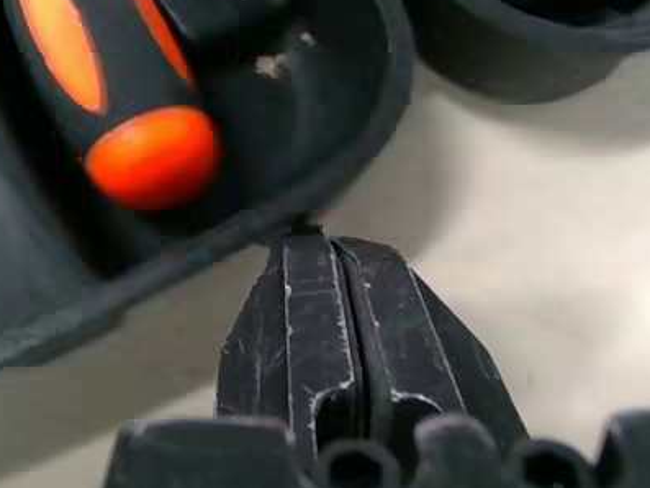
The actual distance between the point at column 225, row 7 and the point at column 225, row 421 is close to nine centimetres.
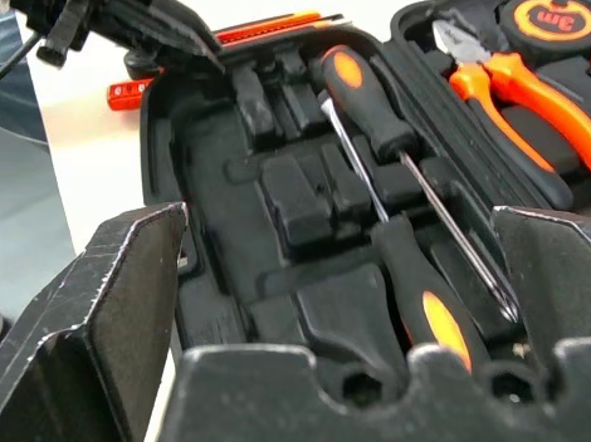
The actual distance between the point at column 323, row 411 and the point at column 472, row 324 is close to fifteen centimetres.
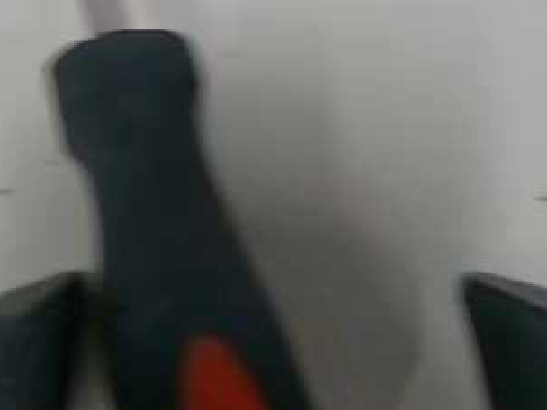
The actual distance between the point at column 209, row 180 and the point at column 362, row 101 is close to three centimetres.
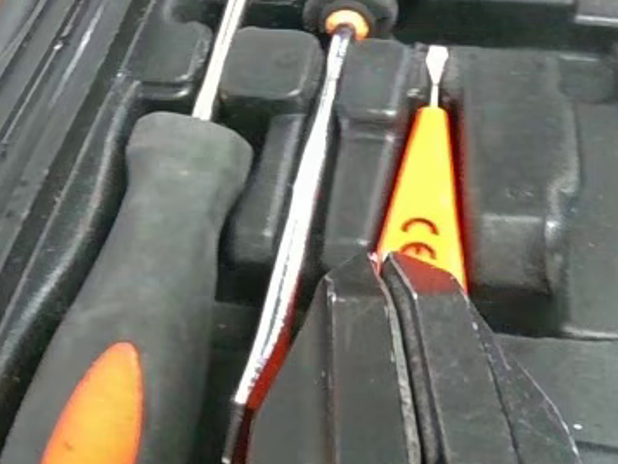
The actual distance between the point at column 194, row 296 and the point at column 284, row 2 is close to seven centimetres.
